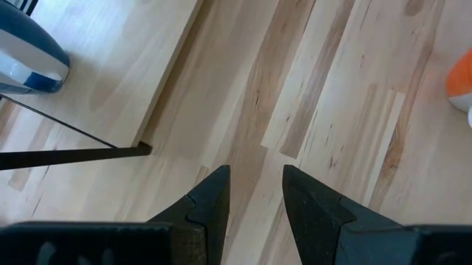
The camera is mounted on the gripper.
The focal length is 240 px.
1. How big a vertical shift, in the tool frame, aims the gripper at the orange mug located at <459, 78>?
0.028 metres up
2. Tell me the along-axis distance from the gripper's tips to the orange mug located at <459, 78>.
Approx. 0.142 metres
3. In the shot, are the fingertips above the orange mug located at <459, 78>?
No
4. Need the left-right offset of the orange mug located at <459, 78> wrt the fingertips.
0.208 metres to the right
